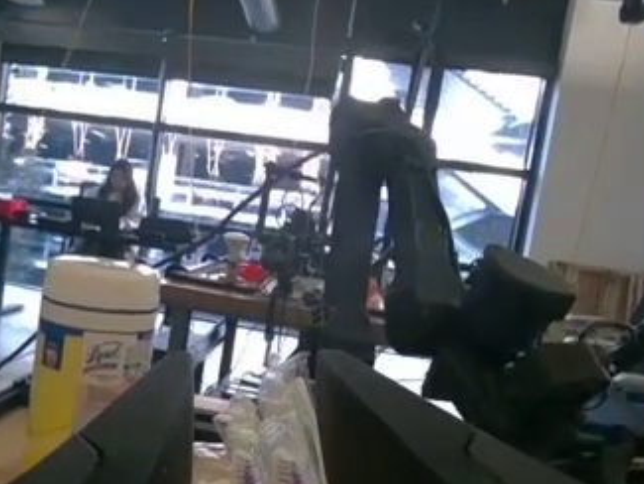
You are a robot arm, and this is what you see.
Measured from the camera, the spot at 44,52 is 467.3 centimetres away.
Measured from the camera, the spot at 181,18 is 470.5 centimetres away.
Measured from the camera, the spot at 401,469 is 7.4 centimetres away.
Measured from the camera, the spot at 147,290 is 55.6 centimetres away.
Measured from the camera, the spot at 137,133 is 467.2 centimetres away.
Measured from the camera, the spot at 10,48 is 466.8 centimetres away.
